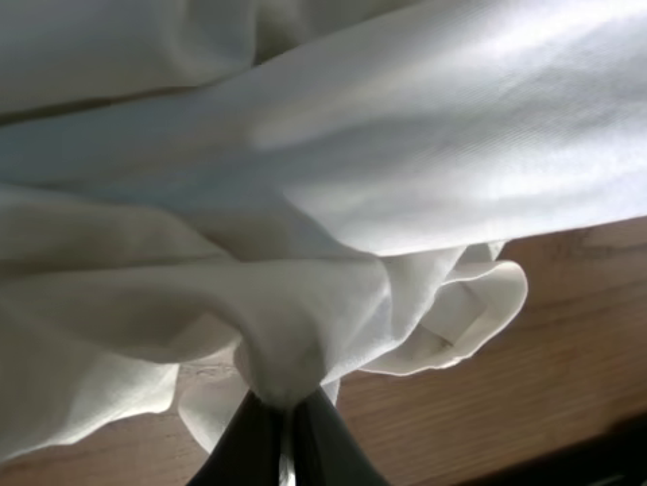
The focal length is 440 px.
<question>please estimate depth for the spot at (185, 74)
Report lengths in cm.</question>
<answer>Around 12.3 centimeters</answer>
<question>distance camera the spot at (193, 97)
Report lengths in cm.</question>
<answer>Around 12.6 centimeters</answer>
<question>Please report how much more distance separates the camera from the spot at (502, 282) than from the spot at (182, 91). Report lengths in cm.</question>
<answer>Around 5.8 centimeters</answer>
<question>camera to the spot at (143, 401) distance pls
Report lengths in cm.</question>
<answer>Around 15.5 centimeters</answer>
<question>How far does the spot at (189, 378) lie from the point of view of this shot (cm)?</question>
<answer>Around 16.2 centimeters</answer>
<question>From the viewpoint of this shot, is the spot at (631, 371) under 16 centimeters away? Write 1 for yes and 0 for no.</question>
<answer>0</answer>
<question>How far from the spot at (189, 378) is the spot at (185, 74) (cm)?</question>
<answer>Around 10.8 centimeters</answer>
